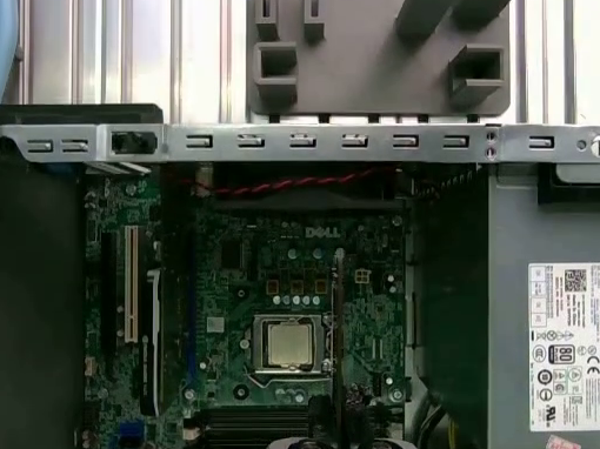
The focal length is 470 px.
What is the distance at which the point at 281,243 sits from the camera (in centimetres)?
35.5

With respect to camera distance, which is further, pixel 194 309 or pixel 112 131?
pixel 194 309

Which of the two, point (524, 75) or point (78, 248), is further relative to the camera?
point (524, 75)

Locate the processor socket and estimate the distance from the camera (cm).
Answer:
(288, 344), 34.7 cm

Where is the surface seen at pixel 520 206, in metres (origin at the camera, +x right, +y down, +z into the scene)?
(0.102, -0.008, 0.213)

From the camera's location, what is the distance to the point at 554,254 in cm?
21.2

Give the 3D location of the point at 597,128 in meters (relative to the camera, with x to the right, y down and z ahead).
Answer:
(0.130, -0.042, 0.200)

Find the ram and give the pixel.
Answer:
[337, 322]

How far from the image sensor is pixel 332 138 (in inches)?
7.85

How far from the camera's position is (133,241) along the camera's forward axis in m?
0.342

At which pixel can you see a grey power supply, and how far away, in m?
[567, 332], 0.211 m

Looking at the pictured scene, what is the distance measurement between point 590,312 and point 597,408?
1.76 inches

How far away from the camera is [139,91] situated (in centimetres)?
37.1

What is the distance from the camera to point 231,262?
0.352m

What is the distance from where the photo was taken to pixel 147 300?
0.935ft

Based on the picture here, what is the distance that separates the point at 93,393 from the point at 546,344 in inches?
12.30

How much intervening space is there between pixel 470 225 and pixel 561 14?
0.248 metres

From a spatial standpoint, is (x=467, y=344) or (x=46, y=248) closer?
(x=467, y=344)

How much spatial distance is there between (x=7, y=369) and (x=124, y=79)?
0.232m

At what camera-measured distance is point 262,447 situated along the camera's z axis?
0.344 meters
